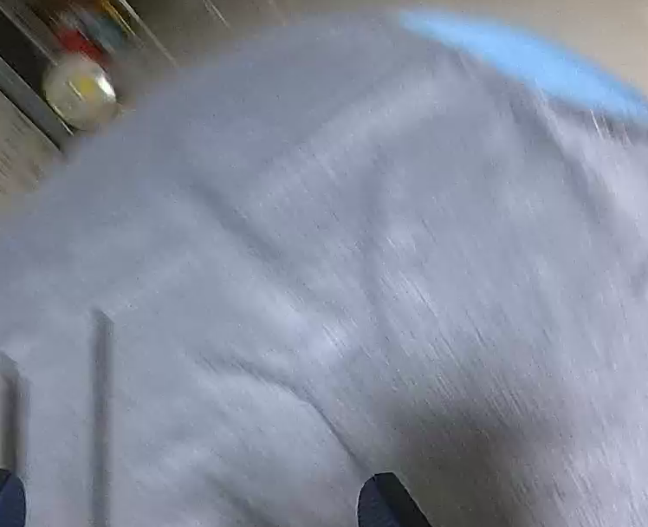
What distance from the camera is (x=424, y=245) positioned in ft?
0.963

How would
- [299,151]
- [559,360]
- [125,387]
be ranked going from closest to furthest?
[559,360], [125,387], [299,151]

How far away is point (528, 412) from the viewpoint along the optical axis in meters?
0.210

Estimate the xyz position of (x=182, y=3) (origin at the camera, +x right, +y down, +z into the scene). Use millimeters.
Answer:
(-955, -2023, 3633)

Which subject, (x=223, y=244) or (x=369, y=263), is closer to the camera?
(x=369, y=263)

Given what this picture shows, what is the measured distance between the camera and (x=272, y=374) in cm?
28.1

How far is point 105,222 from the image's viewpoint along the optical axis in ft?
1.587

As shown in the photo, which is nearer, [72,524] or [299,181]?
[72,524]

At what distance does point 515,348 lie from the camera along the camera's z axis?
0.759 ft

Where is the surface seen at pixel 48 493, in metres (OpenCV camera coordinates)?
(-0.174, 0.149, 0.286)

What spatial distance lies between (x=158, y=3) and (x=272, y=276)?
4457 mm

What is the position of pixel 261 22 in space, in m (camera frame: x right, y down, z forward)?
(-0.257, -1.235, 2.526)

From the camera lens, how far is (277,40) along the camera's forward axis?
58.5 centimetres

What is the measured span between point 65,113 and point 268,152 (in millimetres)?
2319

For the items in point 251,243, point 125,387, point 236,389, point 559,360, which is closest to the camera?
point 559,360

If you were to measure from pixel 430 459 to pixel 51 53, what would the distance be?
3.716 m

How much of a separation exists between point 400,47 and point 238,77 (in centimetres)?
19.7

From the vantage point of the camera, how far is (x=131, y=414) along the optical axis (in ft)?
0.995

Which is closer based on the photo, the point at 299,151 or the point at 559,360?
the point at 559,360

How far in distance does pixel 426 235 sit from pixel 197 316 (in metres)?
0.154

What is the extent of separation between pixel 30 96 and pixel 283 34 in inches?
94.96

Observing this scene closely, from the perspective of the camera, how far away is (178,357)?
12.53 inches

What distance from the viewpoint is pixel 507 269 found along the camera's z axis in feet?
0.855
